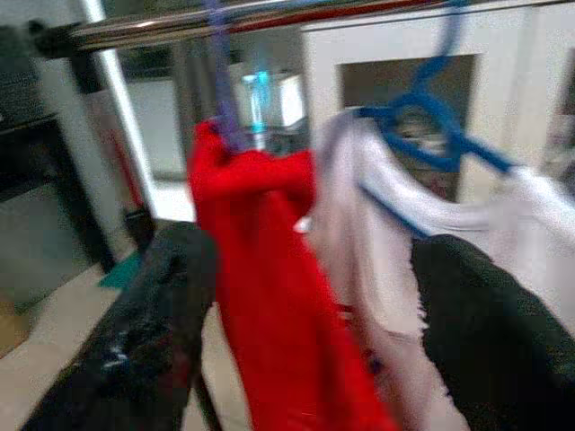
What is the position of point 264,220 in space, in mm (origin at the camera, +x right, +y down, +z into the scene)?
(-15, 5, 234)

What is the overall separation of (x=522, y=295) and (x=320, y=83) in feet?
2.413

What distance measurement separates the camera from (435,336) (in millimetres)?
90

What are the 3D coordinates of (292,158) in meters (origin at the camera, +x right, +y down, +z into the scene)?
(0.003, -0.038, 0.259)

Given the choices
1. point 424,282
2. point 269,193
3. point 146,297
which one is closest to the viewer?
point 146,297

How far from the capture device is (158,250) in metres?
0.080

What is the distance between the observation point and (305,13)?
22.9 centimetres

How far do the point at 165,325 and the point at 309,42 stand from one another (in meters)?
0.747

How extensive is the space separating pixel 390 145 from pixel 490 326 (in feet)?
0.840

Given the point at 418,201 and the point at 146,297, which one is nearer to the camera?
the point at 146,297

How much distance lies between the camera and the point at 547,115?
24.90 inches

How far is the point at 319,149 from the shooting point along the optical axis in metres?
0.371

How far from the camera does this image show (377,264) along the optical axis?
0.323 m

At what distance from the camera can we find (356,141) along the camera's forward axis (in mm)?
320

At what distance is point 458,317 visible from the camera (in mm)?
80

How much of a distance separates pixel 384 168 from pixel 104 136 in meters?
0.265

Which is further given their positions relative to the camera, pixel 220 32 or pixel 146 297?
pixel 220 32

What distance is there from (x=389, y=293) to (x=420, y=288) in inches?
9.18

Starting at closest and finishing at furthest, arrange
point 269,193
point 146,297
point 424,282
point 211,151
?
point 146,297 → point 424,282 → point 269,193 → point 211,151

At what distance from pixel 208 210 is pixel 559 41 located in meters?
0.645

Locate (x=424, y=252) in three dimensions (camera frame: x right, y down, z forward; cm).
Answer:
(3.6, 1.1, 9.7)

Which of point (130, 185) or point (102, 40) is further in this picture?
point (130, 185)

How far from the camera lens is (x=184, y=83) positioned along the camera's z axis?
117.9 centimetres
